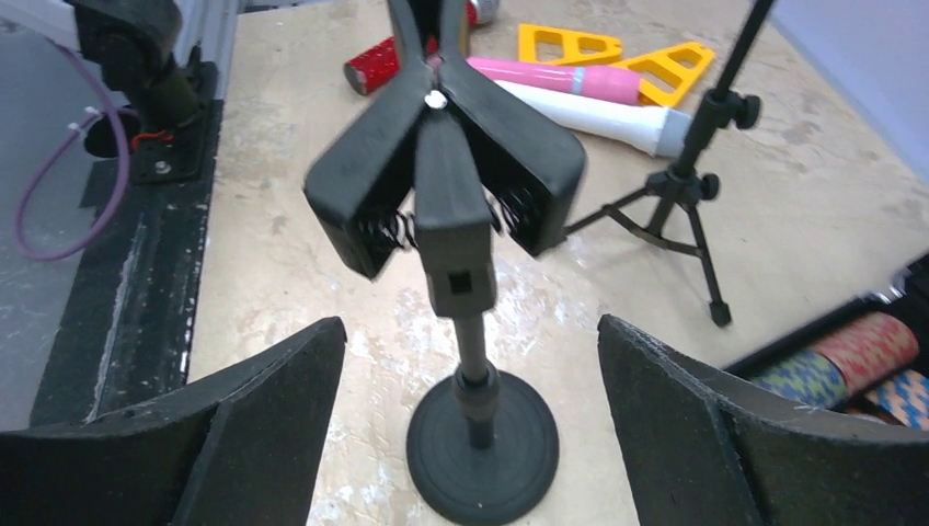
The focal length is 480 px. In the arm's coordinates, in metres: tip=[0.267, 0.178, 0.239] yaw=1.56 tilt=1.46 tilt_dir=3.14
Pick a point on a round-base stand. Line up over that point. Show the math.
Round-base stand: at (482, 487)
Spot straight below the gripper: (467, 353)
Offset right in the picture ≈ 0.004 m
Offset up in the picture ≈ 0.007 m (measured in the arm's xy plane; from this camera angle, the point appears below the landing spot)
Picture right, in the arm's axes = (cos(yaw), sin(yaw)) = (cos(1.56), sin(1.56)) = (0.011, 1.000)
Picture up, in the arm's axes = (-sin(yaw), cos(yaw)) = (-1.000, 0.011)
Move = offset right × picture right + offset up × picture up = 0.004 × (0.011, 1.000) + 0.007 × (-1.000, 0.011) = (-0.007, 0.004) m
New position = tip + move = (0.267, 0.178) + (-0.007, 0.004) = (0.260, 0.182) m
Length of the move = √((-0.007)² + 0.004²) = 0.008 m
Lined up before the move (within 0.02 m)? 0.008 < 0.02, so yes
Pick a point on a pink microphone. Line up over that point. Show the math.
Pink microphone: at (605, 82)
Spot straight below the gripper: (467, 353)
Offset right in the picture ≈ 0.138 m
Offset up in the picture ≈ 0.393 m
Picture right, in the arm's axes = (cos(yaw), sin(yaw)) = (cos(1.56), sin(1.56)) = (0.011, 1.000)
Picture up, in the arm's axes = (-sin(yaw), cos(yaw)) = (-1.000, 0.011)
Move = offset right × picture right + offset up × picture up = 0.138 × (0.011, 1.000) + 0.393 × (-1.000, 0.011) = (-0.391, 0.142) m
New position = tip + move = (0.267, 0.178) + (-0.391, 0.142) = (-0.124, 0.320) m
Length of the move = √((-0.391)² + 0.142²) = 0.416 m
Lined up before the move (within 0.02 m)? 0.416 ≥ 0.02, so no
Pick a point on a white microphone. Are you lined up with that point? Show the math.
White microphone: at (646, 126)
Spot straight below the gripper: (467, 353)
Offset right in the picture ≈ 0.169 m
Offset up in the picture ≈ 0.324 m
Picture right, in the arm's axes = (cos(yaw), sin(yaw)) = (cos(1.56), sin(1.56)) = (0.011, 1.000)
Picture up, in the arm's axes = (-sin(yaw), cos(yaw)) = (-1.000, 0.011)
Move = offset right × picture right + offset up × picture up = 0.169 × (0.011, 1.000) + 0.324 × (-1.000, 0.011) = (-0.322, 0.173) m
New position = tip + move = (0.267, 0.178) + (-0.322, 0.173) = (-0.055, 0.351) m
Length of the move = √((-0.322)² + 0.173²) = 0.366 m
Lined up (within 0.02 m)? 0.366 ≥ 0.02, so no
